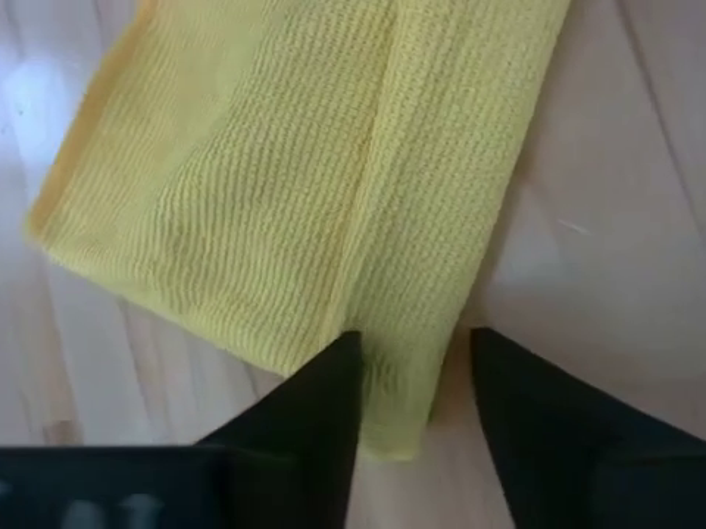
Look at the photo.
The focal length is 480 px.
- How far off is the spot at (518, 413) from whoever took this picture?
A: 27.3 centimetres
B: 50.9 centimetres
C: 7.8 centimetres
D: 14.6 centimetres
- C: 7.8 centimetres
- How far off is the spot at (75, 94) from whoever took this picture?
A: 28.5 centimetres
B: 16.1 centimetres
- B: 16.1 centimetres
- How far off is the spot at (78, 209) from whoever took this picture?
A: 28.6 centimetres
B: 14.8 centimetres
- B: 14.8 centimetres
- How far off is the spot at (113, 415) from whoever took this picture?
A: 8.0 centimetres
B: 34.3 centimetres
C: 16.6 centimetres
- C: 16.6 centimetres
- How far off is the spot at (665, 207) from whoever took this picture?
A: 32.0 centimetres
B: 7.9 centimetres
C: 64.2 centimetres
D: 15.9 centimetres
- B: 7.9 centimetres
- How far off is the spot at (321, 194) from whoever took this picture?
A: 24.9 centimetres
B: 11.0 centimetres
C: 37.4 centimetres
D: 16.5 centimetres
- B: 11.0 centimetres
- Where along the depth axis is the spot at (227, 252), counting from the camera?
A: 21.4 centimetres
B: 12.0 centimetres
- B: 12.0 centimetres
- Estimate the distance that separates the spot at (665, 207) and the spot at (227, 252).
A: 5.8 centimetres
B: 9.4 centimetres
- B: 9.4 centimetres
